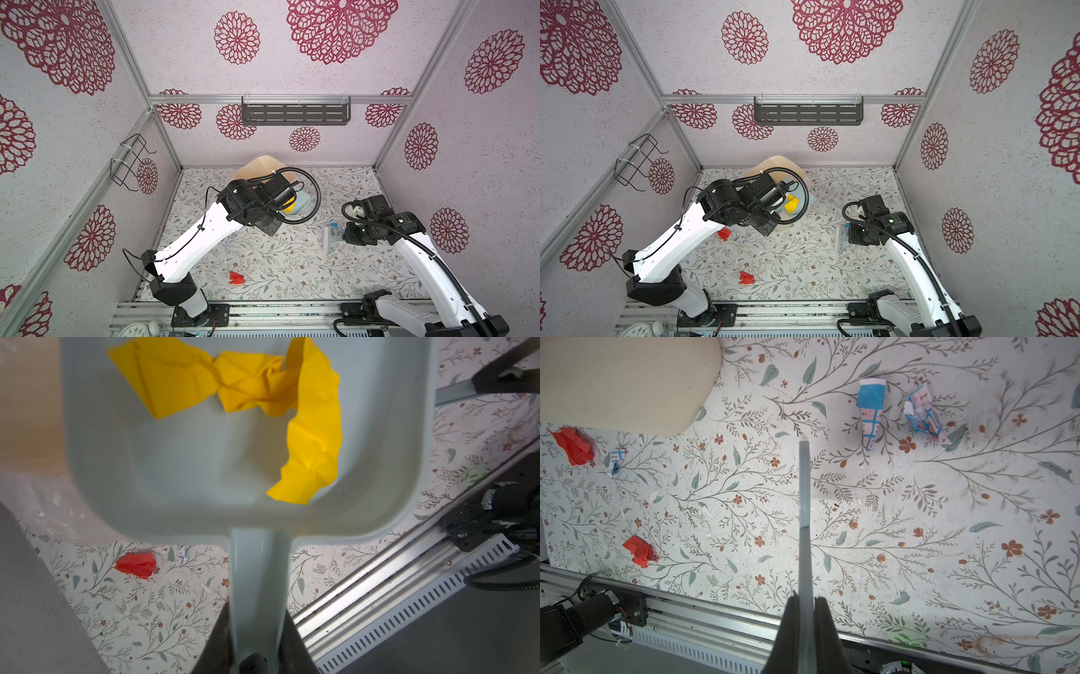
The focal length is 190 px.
| far object the pale blue dustpan at column 204, row 468 vs the spot at column 321, row 580 | the spot at column 321, row 580 |
| far object the spot at column 461, row 424 vs the spot at column 379, row 398 | the spot at column 461, row 424 |
| far object the spot at column 153, row 559 vs the spot at column 292, row 440 | the spot at column 153, row 559 |
| far object the spot at column 303, row 370 vs the spot at column 388, row 641 | the spot at column 388, row 641 |
| dist the pale blue dustpan at column 204, row 468 to the spot at column 303, row 370 | 0.059m |
